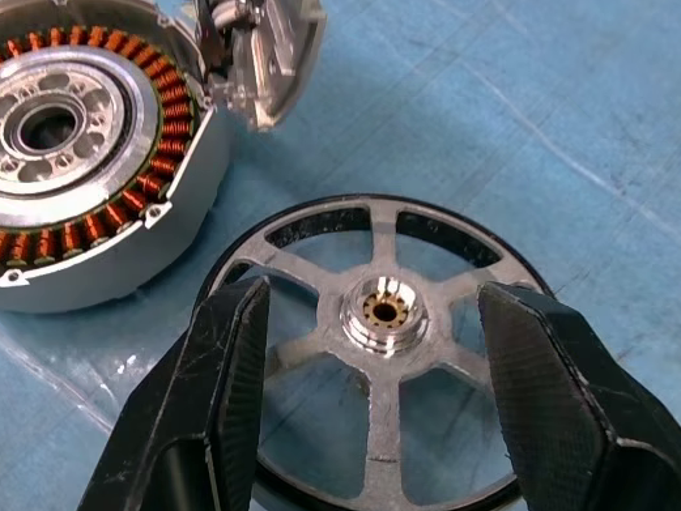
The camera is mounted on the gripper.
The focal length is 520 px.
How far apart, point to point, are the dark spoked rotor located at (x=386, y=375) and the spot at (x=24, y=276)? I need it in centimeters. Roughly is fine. roughly 8 centimeters
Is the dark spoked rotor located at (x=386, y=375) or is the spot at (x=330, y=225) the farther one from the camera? the spot at (x=330, y=225)
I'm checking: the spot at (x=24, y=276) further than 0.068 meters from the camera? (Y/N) Y
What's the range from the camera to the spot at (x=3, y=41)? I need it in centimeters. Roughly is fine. roughly 15 centimeters
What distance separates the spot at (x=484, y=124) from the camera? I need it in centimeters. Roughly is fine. roughly 17 centimeters
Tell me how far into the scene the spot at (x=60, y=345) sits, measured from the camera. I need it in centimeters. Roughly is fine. roughly 14 centimeters
